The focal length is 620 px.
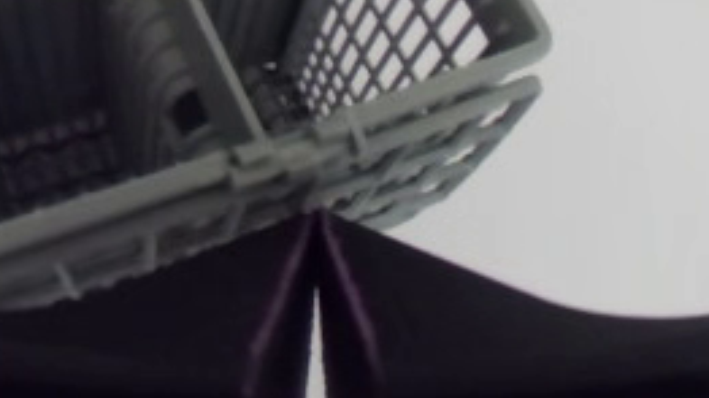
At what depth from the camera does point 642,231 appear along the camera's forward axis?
0.256m

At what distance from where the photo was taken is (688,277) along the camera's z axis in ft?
0.832

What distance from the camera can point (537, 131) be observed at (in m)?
0.259

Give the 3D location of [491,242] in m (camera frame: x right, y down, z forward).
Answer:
(0.052, 0.018, 0.231)

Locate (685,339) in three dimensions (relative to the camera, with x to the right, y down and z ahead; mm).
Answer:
(27, 13, 44)

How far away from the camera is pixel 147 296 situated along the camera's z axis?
2.54 inches

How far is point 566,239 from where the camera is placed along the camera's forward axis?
241 millimetres

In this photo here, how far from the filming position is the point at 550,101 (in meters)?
0.268

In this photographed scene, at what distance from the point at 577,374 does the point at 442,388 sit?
0.010m

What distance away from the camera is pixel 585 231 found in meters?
0.246

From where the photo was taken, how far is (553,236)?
0.240 meters

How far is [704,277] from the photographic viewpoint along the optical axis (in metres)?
0.257

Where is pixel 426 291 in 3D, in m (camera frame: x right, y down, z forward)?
(0.008, 0.010, 0.068)
